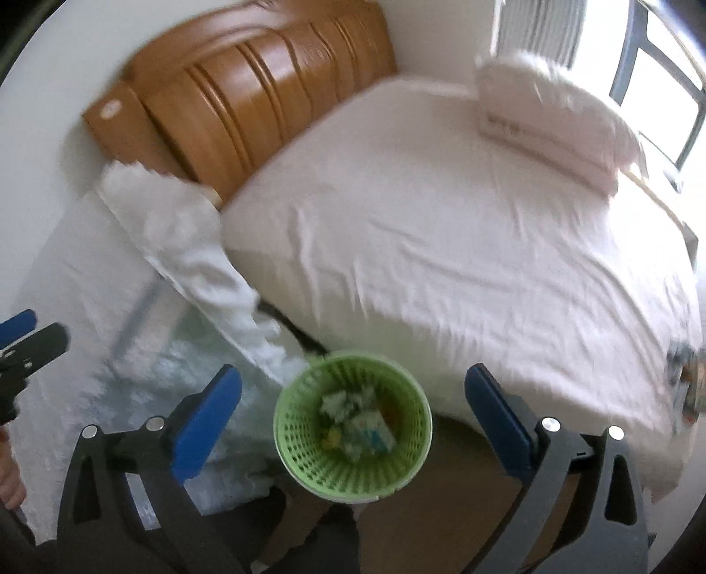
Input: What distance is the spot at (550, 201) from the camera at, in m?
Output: 0.659 metres
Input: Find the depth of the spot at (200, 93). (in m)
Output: 0.497 metres
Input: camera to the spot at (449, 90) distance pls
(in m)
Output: 1.051 metres
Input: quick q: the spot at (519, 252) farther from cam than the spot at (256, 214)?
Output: No
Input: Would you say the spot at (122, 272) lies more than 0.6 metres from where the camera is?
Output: No
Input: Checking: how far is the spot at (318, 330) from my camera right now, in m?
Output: 0.574 metres
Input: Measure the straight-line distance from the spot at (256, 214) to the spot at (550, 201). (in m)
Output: 0.891 metres
